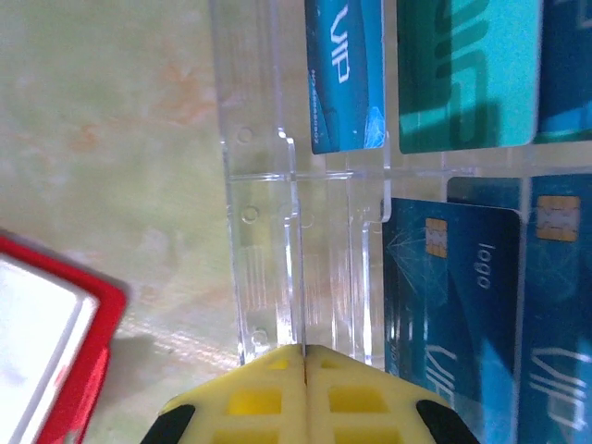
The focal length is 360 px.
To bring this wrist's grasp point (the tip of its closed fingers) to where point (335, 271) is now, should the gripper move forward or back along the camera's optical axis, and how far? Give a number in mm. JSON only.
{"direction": "forward", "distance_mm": 83}

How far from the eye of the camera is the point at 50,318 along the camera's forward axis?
0.553ft

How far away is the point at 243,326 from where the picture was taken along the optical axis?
18.2 cm

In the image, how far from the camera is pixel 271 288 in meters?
0.179

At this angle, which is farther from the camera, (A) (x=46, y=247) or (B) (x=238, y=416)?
(A) (x=46, y=247)

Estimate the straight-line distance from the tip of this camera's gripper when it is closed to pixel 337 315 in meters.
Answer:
0.088

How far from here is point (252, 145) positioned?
168 millimetres

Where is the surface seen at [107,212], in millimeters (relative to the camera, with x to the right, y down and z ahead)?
(-90, -5, 169)

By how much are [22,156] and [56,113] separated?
26mm

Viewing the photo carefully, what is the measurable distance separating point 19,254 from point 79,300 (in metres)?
0.035

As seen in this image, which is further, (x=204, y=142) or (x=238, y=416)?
(x=204, y=142)

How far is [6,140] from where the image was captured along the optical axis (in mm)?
161

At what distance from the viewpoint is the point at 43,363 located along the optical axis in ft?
0.576

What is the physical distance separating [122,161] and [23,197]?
4.9 cm

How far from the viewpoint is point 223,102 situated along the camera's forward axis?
0.538ft

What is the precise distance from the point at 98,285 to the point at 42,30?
11.6 cm

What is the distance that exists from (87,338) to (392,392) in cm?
16.5

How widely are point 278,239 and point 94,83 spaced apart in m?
0.109

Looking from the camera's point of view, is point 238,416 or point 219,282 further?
point 219,282

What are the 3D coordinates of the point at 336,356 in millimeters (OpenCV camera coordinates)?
(9, 31, 83)

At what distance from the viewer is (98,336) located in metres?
0.175

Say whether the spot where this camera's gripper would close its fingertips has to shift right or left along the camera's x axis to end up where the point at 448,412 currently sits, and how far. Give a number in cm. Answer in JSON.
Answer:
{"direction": "right", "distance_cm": 2.3}

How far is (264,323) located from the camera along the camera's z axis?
0.182 metres

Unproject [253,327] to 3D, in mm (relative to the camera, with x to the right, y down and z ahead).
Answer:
(-23, 53, 182)

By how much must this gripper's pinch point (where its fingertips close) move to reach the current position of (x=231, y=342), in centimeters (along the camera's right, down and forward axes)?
(-3.6, 2.5, 9.0)
